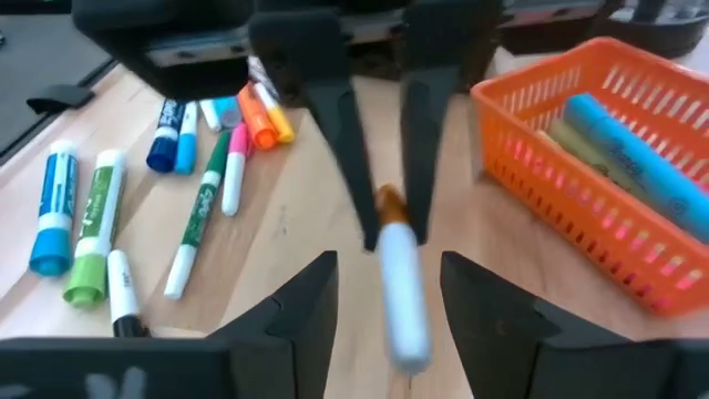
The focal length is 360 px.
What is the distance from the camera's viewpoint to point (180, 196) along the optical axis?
9.63 inches

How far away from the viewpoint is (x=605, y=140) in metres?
0.206

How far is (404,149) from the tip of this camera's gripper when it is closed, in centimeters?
3.9

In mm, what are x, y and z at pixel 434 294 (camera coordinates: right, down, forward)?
(41, 48, 185)

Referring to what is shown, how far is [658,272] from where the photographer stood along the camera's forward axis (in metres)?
0.152

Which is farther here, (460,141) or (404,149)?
(460,141)

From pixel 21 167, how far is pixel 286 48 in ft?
0.958

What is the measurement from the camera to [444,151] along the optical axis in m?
0.255

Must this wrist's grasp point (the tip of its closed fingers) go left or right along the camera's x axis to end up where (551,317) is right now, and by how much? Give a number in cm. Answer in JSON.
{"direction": "right", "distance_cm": 2.5}

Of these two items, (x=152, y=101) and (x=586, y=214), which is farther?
(x=152, y=101)

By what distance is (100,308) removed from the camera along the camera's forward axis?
0.193 m

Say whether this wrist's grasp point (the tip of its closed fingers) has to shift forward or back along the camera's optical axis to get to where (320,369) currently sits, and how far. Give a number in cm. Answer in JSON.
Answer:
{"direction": "back", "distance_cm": 2.9}

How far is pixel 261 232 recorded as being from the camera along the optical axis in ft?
0.721

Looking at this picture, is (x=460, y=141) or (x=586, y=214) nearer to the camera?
(x=586, y=214)

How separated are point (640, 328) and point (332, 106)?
174mm

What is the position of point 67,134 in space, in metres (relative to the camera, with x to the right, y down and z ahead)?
(-0.245, -0.056, 0.302)

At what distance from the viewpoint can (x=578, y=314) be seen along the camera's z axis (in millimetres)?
173

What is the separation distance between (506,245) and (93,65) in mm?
440

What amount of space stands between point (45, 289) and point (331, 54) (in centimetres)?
21.4

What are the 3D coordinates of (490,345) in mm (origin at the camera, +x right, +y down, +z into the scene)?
(28, 30, 75)

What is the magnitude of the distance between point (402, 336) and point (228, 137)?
8.89 inches

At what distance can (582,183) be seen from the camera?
0.541 feet

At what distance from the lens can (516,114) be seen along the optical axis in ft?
0.750

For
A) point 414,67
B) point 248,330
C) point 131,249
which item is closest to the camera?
point 248,330

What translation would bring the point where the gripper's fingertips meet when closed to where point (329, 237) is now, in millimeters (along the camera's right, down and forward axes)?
(-26, 3, 104)

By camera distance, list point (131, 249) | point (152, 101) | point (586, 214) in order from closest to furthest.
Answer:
1. point (586, 214)
2. point (131, 249)
3. point (152, 101)

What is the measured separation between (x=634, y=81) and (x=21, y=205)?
416 mm
